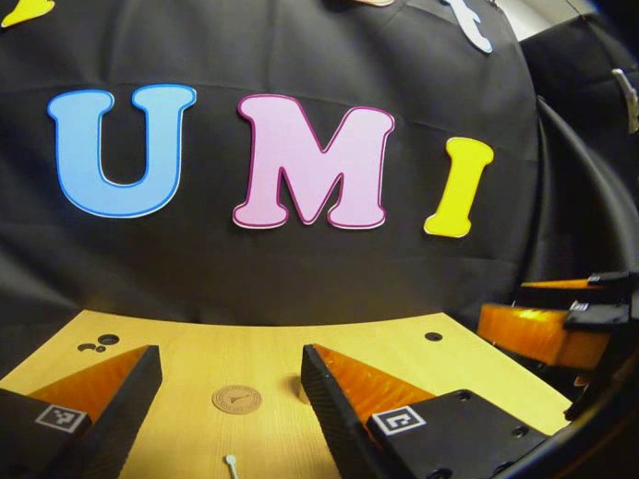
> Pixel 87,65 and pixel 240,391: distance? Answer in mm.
About 827 millimetres
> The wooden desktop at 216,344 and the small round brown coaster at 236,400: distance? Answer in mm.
About 210 millimetres
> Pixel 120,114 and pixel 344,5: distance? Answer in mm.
About 612 millimetres
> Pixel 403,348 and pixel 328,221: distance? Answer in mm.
About 437 millimetres
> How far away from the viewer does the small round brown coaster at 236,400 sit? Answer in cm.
About 45.8 centimetres
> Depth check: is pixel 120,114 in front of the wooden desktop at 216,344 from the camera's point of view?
Yes
